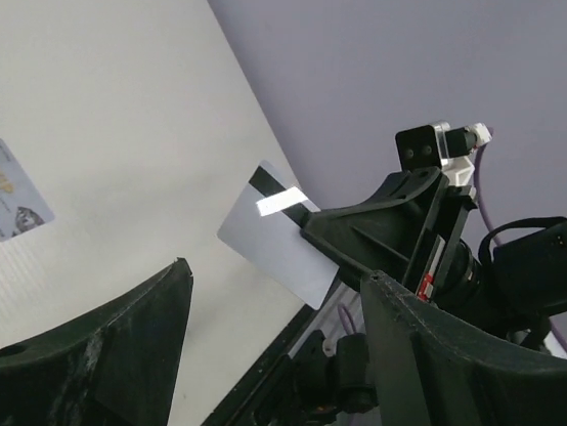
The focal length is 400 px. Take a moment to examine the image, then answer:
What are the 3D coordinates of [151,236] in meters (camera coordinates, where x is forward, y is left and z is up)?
(0.460, 0.150, -0.027)

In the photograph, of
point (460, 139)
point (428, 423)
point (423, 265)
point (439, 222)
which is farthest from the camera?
point (460, 139)

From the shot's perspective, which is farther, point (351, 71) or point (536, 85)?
point (351, 71)

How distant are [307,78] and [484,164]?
343mm

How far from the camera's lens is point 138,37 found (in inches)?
22.24

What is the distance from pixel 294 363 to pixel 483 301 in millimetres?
323

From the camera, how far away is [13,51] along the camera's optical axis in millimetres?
410

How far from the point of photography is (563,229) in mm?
279

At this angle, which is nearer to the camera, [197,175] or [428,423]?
[428,423]

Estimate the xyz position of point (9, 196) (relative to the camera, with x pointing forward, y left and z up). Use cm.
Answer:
(35.6, 24.1, 1.5)

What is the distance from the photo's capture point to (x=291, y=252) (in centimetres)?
23.5

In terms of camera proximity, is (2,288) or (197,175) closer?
(2,288)

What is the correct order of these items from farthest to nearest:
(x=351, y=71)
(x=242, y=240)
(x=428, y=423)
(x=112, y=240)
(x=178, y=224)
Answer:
1. (x=351, y=71)
2. (x=178, y=224)
3. (x=112, y=240)
4. (x=242, y=240)
5. (x=428, y=423)

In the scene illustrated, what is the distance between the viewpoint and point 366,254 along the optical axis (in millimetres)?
263

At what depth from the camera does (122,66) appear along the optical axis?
52.1 centimetres

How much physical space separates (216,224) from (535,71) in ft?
1.683

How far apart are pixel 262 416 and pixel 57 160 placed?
1.213ft

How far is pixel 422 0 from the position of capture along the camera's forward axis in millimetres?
621

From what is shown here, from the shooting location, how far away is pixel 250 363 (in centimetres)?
50.7

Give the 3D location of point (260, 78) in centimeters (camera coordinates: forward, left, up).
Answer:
(78.4, 4.4, 25.9)

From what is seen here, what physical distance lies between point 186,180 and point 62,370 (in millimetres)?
481

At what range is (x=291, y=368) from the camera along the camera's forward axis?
1.810 ft

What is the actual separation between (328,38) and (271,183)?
0.558 meters
